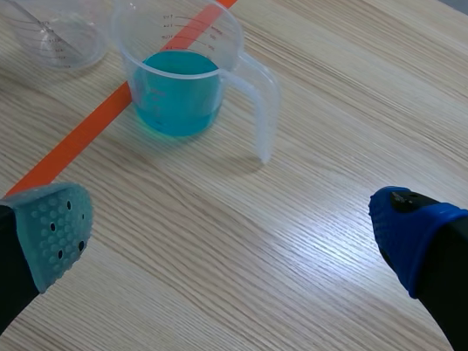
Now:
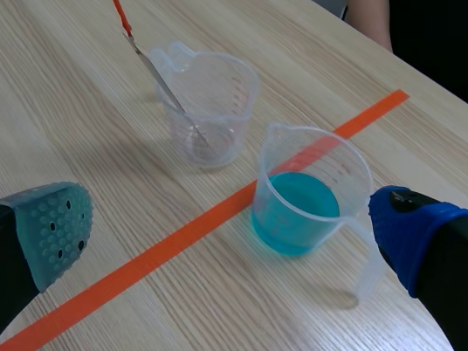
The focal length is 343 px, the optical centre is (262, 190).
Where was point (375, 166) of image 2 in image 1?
[259, 33]
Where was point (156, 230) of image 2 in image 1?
[35, 148]
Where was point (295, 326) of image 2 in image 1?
[207, 201]
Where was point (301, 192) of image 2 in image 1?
[179, 68]
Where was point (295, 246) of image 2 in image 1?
[186, 124]
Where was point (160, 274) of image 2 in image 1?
hidden
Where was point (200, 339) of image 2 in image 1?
[113, 237]
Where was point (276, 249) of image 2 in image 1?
[169, 133]
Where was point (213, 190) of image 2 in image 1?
[89, 93]
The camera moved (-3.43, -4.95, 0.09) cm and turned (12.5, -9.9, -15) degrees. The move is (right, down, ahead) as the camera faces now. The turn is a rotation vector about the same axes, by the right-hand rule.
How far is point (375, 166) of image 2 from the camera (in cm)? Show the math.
Same point in image 1: (259, 33)
Lens distortion: small
Corrected for the turn = (259, 33) rotated by (-12.5, 9.9, 15) degrees = (346, 125)
Disparity in y = 125 - 166 = -41 px
Pixels from centre = 125 - 190 = -65 px
Depth = (focal length × move down - pixels from centre × move ahead) / disparity = (343 × (-4.95) - (-65) × 0.09) / (-41) = (-1697.85 - (-5.85)) / (-41) = -1692 / (-41) = 41.3 cm
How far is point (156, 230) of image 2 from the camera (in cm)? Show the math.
Same point in image 1: (35, 148)
Lens distortion: small
Corrected for the turn = (35, 148) rotated by (-12.5, 9.9, 15) degrees = (122, 179)
Disparity in y = 179 - 230 = -51 px
Pixels from centre = 179 - 190 = -11 px
Depth = (focal length × move down - pixels from centre × move ahead) / disparity = (343 × (-4.95) - (-11) × 0.09) / (-51) = (-1697.85 - (-0.99)) / (-51) = -1696.86 / (-51) = 33.3 cm
